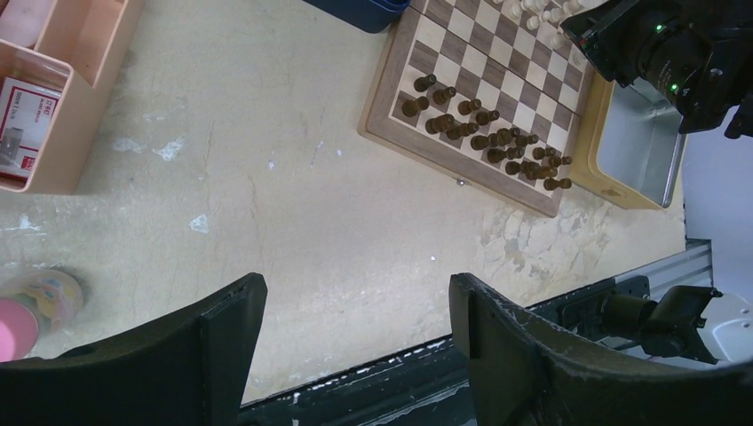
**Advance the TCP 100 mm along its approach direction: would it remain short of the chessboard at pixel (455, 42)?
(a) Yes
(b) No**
(a)

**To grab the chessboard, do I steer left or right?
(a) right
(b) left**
(a)

